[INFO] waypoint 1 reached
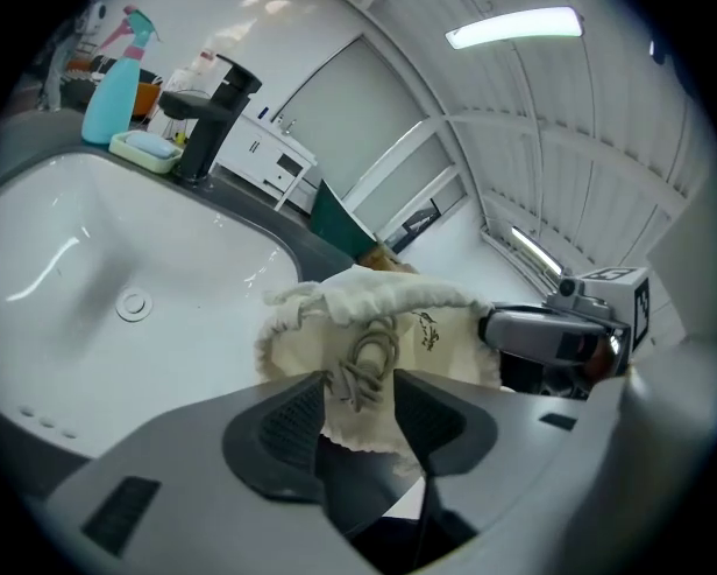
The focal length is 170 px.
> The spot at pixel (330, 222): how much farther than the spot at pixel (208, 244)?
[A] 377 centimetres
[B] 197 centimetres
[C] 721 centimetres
B
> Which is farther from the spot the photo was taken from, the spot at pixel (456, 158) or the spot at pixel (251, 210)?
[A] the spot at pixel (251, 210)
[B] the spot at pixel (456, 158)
B
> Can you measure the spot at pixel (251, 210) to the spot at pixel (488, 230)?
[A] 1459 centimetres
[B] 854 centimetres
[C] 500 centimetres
C
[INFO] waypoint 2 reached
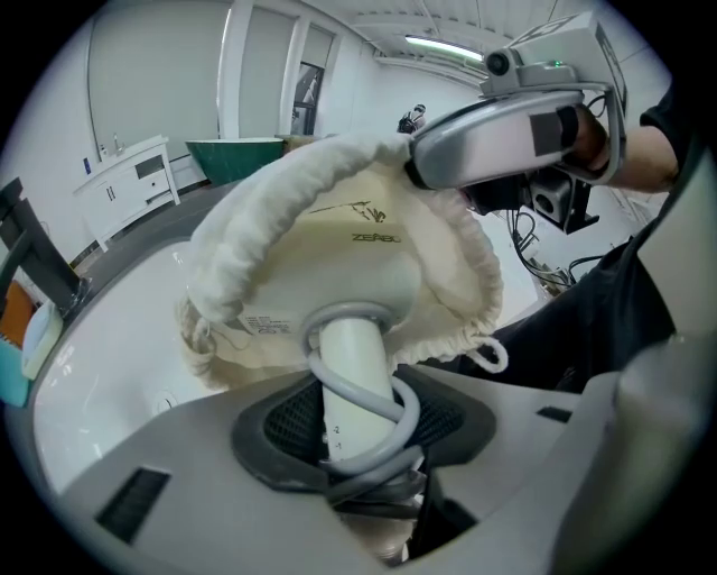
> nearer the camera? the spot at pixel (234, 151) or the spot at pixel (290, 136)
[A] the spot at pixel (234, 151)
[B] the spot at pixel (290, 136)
A
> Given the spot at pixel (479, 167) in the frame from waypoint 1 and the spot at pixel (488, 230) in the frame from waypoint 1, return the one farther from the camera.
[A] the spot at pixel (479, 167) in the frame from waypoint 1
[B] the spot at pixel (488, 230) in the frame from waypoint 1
B
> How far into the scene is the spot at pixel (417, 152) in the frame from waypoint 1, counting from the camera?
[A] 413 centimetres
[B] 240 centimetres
B
